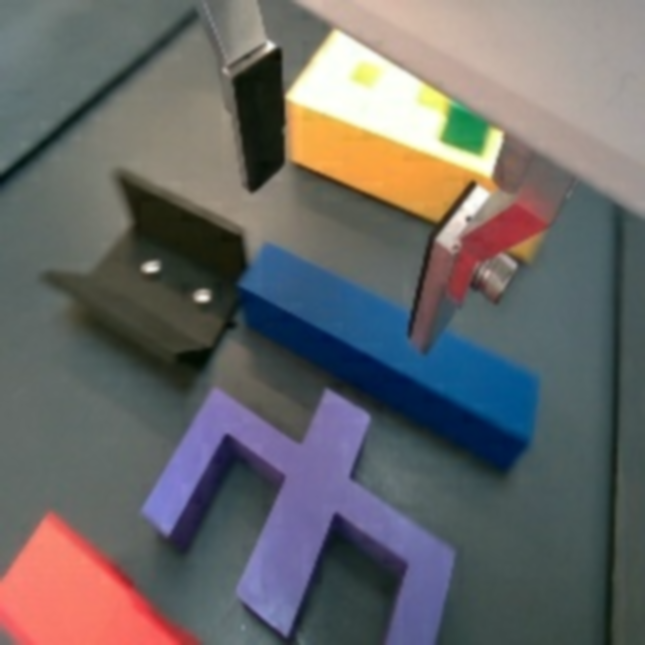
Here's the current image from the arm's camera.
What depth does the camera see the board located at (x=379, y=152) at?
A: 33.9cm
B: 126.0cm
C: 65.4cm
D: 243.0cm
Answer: A
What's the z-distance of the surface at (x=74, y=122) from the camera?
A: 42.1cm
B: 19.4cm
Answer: A
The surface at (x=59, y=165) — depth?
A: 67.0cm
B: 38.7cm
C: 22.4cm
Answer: B
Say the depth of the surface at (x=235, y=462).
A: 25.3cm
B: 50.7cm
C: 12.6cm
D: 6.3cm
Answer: A
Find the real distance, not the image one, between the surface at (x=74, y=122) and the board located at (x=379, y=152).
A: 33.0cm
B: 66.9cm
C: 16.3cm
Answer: A
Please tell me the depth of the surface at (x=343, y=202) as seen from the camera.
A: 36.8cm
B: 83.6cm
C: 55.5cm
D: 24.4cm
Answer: A
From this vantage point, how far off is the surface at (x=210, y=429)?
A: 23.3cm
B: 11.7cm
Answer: A
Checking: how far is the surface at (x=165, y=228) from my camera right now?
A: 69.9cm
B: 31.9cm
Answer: B
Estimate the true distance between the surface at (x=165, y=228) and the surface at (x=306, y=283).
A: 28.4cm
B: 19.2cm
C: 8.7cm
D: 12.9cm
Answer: D
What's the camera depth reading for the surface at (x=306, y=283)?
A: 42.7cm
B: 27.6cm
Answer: B
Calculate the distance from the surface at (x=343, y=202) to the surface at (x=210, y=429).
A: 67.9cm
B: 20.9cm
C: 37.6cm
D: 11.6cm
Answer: B
